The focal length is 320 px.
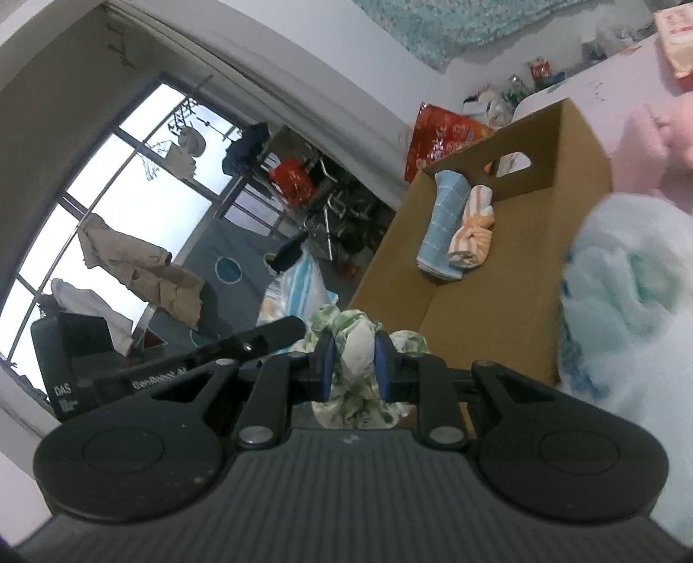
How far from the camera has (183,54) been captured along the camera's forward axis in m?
1.348

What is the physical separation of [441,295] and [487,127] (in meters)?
1.227

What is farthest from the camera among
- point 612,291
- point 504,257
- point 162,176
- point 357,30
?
point 162,176

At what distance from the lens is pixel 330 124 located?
1.475 meters

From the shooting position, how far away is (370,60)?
1396 millimetres

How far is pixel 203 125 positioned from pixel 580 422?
280.5 centimetres

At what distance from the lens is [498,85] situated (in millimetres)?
1477

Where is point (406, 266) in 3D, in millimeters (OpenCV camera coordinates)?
(83, 1, 484)

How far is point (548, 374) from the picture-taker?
20.0 cm

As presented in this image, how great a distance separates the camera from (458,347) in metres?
0.396

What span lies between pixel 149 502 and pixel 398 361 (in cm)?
7.7

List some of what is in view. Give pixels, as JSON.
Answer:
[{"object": "crumpled green-and-white cloth", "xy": [409, 342]}]

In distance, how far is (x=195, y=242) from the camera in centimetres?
235.2

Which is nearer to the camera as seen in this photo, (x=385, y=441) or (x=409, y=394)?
(x=385, y=441)

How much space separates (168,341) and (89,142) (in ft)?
6.003

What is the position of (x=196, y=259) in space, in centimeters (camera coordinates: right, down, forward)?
(-112.8, -4.8, 218.6)

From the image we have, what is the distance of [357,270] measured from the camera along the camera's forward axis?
6.871ft

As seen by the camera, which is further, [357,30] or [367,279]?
[357,30]
